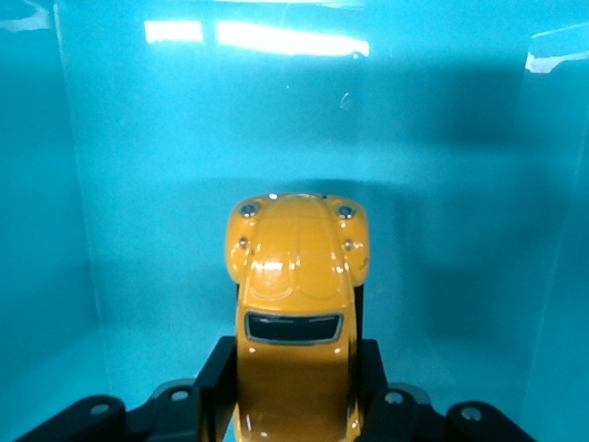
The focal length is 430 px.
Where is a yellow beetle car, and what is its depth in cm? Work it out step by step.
Pixel: (297, 248)
Edges: (237, 333), (358, 333)
Size in pixels = 358 - 237 = 121 px
True size ≈ 3.7 cm
Depth = focal length * true size / size in pixels = 430 * 3.7 / 121 = 13.1 cm
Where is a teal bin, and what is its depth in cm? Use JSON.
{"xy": [477, 91], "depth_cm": 17.4}
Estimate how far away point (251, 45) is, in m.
0.176
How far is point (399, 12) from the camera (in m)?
0.167
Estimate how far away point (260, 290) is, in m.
0.130
